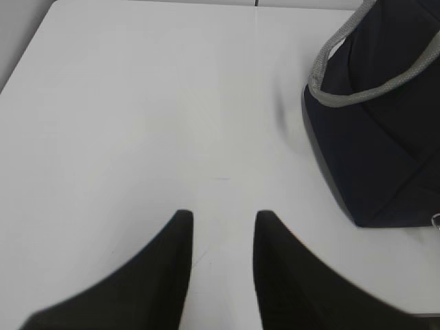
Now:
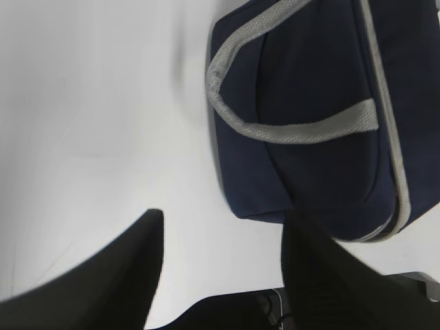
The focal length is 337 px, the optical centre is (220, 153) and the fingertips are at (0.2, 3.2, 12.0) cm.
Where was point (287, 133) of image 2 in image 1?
[387, 83]
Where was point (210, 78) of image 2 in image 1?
[311, 81]
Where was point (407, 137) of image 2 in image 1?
out of view
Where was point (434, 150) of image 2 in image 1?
out of view
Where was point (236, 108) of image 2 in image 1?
[335, 93]
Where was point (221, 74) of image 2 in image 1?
[318, 78]
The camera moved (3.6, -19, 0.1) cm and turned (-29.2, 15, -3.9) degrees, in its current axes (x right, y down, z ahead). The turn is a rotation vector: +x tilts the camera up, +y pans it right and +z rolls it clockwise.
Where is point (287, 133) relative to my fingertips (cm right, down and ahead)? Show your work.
In image 1: (387, 83)
Lens distortion: small
Without the rotation = (387, 83) rotated by (29.2, -15, 3.9) degrees = (326, -106)
Disparity in y = -106 − 133 = -239 px
Pixels from centre = -106 − 153 = -259 px
Depth = (focal length × move down − pixels from centre × move ahead) / disparity = (337 × (-19) − (-259) × 0.1) / (-239) = (-6403 − (-25.9)) / (-239) = -6377.1 / (-239) = 26.7 cm
Right of the camera = (x − centre x) × depth / focal length = (287 − 220) × 26.7 / 337 = 5.3 cm
Down from the camera = (y − centre y) × depth / focal length = (133 − 153) × 26.7 / 337 = -1.6 cm
From the fingertips = (right, down, depth) − fingertips = (5.3, -1.6, 26.7) − (0.2, 3.2, 12.0) = (5.1, -4.8, 14.7) cm
Between the fingers? no
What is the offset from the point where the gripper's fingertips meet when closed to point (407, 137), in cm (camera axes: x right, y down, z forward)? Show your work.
In image 1: out of view, so can't triangulate
Depth ≈ 30.4 cm
Right of the camera ≈ 16.7 cm
Down from the camera ≈ -1.5 cm
From the fingertips = (right, down, depth) − fingertips = (16.7, -1.5, 30.4) − (0.2, 3.2, 12.0) = (16.5, -4.7, 18.4) cm
Between the fingers? no
